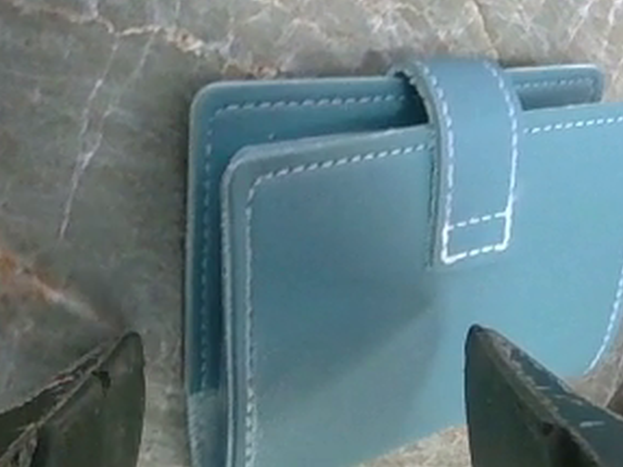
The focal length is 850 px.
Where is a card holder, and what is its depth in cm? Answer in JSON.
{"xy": [376, 216], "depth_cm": 14.6}
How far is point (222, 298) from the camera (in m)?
0.15
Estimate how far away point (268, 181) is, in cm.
13.2
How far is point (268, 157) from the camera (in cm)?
13.2
